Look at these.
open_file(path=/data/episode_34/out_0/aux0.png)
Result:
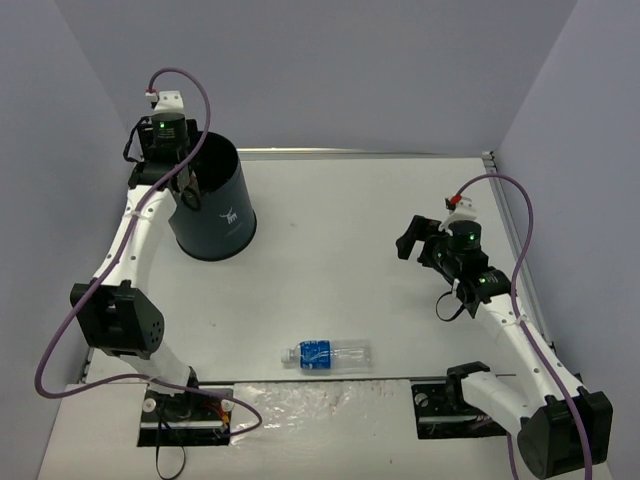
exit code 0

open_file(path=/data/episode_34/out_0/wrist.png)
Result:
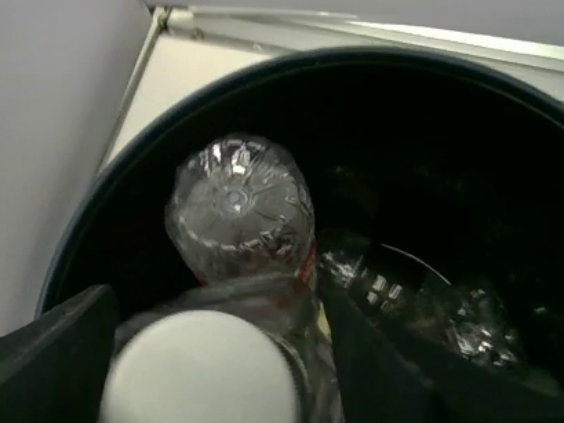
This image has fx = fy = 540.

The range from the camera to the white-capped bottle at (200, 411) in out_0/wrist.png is thirteen centimetres.
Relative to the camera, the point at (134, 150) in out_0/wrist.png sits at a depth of twenty centimetres.
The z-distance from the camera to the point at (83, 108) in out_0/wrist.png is fifty-one centimetres.
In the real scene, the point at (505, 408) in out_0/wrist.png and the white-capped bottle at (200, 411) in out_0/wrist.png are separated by eight centimetres, point to point.
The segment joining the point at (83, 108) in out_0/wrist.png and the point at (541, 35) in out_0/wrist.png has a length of forty-one centimetres.
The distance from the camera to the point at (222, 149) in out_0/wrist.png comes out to twenty-two centimetres.
